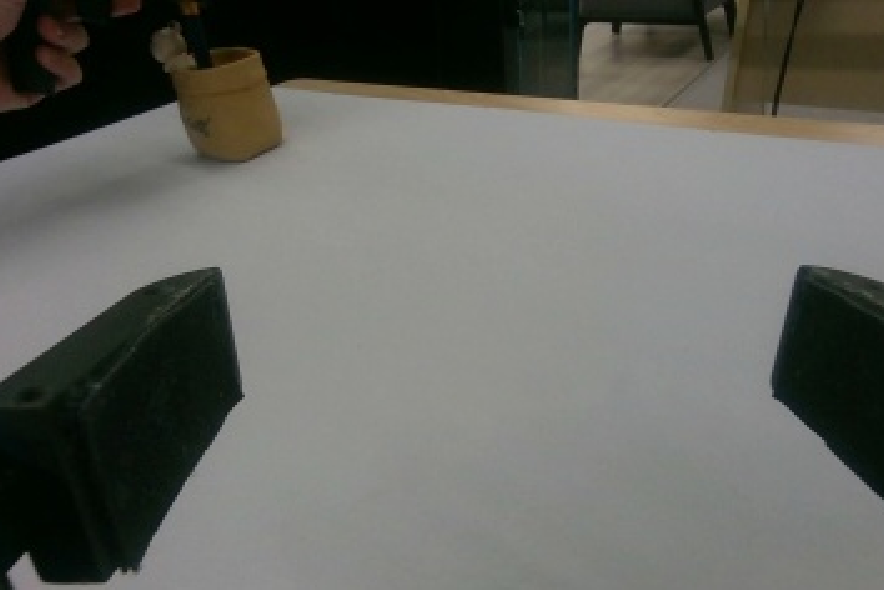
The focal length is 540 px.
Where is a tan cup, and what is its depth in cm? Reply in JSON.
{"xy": [230, 113], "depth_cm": 43.9}
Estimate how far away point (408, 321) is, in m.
0.260
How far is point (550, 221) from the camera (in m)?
0.322
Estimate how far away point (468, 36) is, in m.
1.579
